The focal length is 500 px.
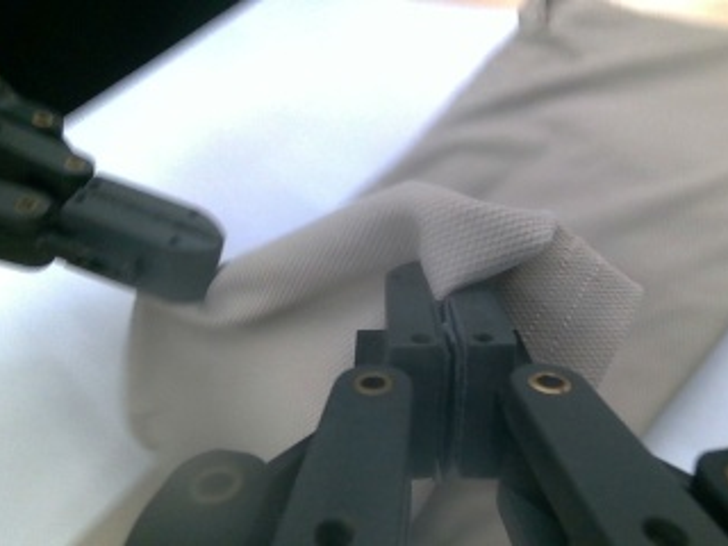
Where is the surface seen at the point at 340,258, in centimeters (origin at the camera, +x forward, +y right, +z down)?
(13.5, -0.6, -0.4)

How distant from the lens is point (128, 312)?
0.261 metres

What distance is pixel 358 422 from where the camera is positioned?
0.061 metres

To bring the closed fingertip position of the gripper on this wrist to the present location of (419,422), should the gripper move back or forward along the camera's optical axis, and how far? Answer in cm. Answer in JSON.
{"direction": "back", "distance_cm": 3.2}

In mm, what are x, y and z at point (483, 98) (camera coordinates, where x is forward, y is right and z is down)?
(278, 68, -99)

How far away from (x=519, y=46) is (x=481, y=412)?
0.291 m

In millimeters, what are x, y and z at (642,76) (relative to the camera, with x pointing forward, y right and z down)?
(253, 147, -104)

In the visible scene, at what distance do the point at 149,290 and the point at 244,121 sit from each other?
0.791 ft

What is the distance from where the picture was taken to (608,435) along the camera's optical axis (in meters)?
0.057

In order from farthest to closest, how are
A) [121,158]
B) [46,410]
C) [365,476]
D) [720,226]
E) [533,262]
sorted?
[121,158] > [46,410] > [720,226] > [533,262] > [365,476]

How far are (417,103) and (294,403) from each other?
0.203 m

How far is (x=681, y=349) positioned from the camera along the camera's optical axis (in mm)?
162

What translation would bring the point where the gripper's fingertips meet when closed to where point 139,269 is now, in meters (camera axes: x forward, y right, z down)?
(0.026, -0.075, -0.009)

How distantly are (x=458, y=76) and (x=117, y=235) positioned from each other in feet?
0.788

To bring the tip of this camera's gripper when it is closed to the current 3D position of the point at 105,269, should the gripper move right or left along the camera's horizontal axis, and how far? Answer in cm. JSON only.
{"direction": "left", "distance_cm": 8.7}

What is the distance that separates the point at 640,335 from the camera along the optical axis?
0.556 ft

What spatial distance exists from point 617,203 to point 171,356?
0.205 meters

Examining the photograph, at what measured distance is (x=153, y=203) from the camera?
0.141 m

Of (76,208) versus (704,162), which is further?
(704,162)

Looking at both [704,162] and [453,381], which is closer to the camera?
[453,381]

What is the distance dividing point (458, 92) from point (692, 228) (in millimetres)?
155

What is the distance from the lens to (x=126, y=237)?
0.137 metres

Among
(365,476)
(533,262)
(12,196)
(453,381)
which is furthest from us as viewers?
(12,196)

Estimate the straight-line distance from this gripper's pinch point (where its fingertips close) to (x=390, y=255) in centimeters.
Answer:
2.4

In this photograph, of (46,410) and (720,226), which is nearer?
(720,226)

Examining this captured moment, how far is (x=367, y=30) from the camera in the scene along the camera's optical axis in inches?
15.09

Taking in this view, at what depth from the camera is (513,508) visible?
0.233ft
